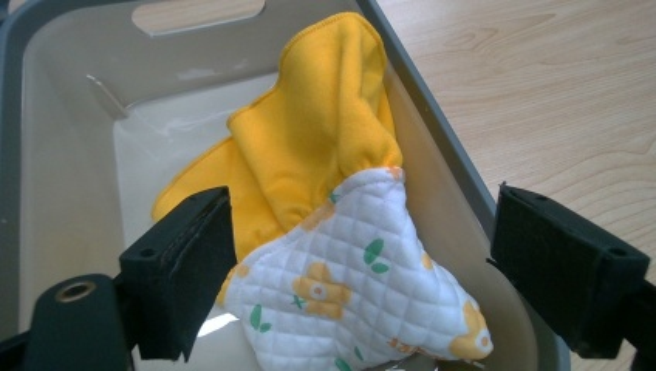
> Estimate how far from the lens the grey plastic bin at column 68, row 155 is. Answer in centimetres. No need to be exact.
18 centimetres
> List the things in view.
Plastic bin, yellow and floral cloth item, black gripper fingers, wood surface
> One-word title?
Fabric
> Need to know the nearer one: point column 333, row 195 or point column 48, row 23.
point column 333, row 195
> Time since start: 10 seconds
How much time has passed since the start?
10 seconds have passed since the start.
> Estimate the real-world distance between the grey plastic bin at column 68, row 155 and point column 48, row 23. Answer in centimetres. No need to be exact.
7 centimetres
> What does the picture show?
A yellow cloth item with a quilted white floral part lies in a grey plastic bin on a light wood surface, between two black gripper fingers.
